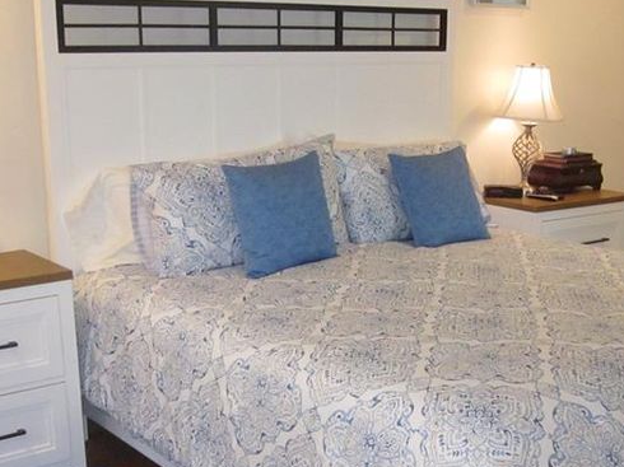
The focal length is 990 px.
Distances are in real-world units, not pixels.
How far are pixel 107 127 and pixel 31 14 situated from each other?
436 millimetres

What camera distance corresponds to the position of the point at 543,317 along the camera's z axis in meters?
2.64

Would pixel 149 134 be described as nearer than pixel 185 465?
No

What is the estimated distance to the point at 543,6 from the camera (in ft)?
15.9

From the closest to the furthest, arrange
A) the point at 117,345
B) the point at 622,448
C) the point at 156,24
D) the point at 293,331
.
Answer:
the point at 622,448, the point at 293,331, the point at 117,345, the point at 156,24

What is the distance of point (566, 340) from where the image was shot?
244 centimetres

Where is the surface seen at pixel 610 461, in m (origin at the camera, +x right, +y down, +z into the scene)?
(0.64, 0.49, 2.07)

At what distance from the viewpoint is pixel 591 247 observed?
3558mm

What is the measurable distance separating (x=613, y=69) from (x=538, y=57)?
59 cm

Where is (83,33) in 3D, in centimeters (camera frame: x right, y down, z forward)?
(-78, -68, 350)

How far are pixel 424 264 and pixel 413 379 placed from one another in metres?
1.18

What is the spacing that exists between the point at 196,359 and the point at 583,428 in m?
1.10

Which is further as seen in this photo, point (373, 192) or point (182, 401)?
point (373, 192)

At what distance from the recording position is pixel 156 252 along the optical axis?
10.8 feet

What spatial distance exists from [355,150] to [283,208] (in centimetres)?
67

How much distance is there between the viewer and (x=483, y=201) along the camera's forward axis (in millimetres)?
4396

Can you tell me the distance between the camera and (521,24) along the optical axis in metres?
4.76

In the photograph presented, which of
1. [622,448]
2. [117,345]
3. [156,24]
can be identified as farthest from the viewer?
[156,24]

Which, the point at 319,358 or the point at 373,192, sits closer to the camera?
the point at 319,358

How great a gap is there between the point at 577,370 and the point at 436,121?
7.67ft

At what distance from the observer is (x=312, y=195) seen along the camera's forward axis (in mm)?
3392

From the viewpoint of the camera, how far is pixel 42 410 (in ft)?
10.2

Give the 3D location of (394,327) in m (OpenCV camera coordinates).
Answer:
(0.22, 0.25, 2.58)
